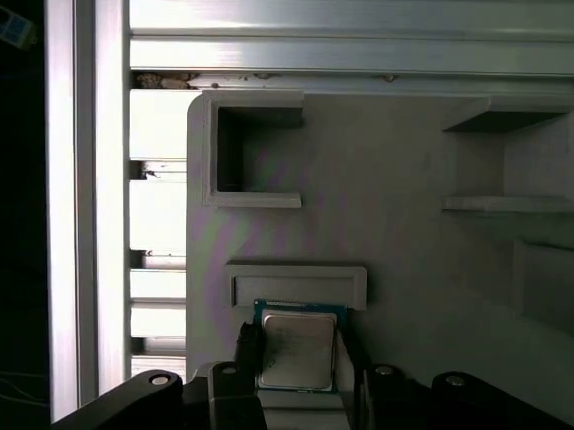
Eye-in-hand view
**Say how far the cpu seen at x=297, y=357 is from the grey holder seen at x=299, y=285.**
2.8 cm

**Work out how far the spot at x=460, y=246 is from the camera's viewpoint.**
17.0 cm

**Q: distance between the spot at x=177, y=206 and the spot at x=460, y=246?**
12.4 cm

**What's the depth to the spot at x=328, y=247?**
16.9 cm

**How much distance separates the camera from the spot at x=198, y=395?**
10.4 cm

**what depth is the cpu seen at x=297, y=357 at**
15.6 cm

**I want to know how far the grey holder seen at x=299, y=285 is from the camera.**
16.0 cm

